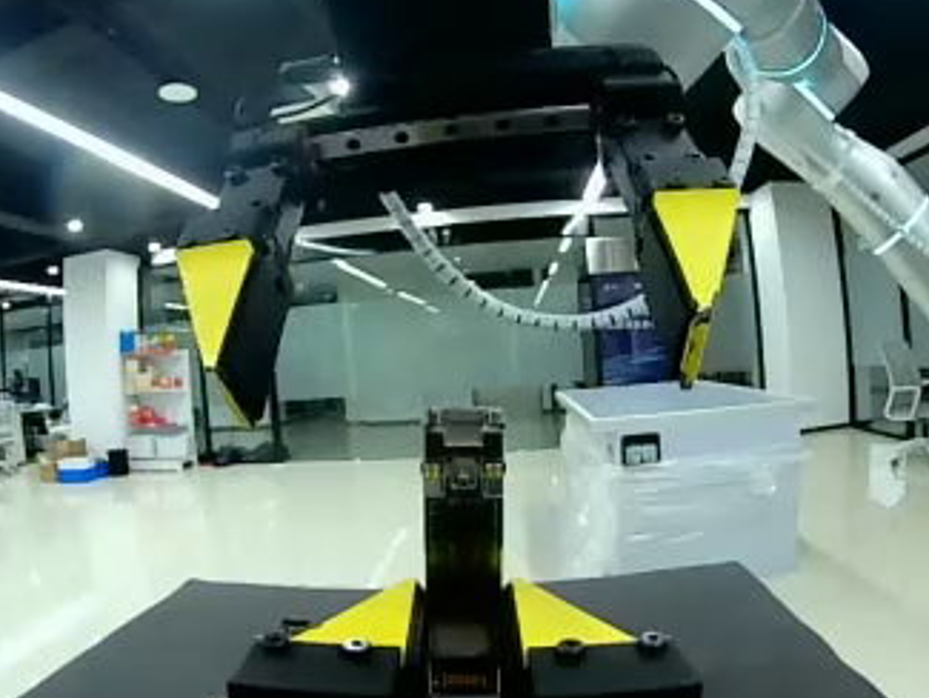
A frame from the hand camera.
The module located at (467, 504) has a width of 0.014 m.
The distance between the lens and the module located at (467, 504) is 0.101 m.
